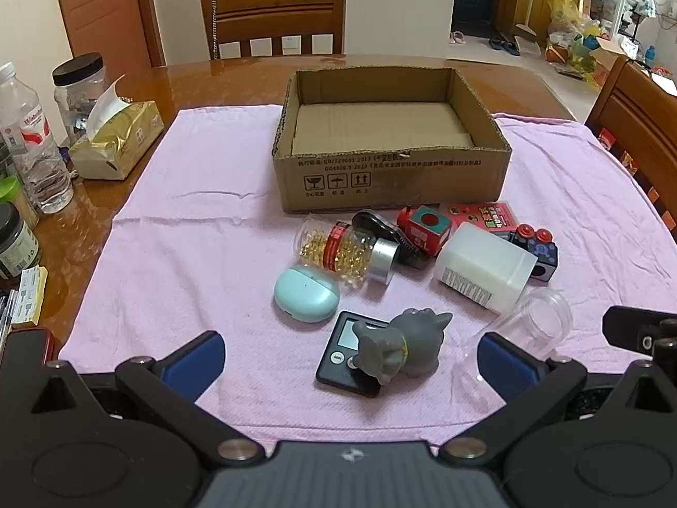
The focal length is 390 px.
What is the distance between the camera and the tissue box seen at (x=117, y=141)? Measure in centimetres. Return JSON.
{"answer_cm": 45.2}
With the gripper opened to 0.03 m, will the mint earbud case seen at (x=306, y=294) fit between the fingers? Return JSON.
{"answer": false}
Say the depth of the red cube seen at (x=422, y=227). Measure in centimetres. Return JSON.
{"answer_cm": 35.3}
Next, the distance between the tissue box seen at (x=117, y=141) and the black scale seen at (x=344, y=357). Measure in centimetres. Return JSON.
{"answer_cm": 42.0}
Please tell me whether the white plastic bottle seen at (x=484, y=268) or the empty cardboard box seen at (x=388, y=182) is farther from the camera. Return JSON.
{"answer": "empty cardboard box"}
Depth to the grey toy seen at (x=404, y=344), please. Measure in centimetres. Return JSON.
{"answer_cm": 27.0}
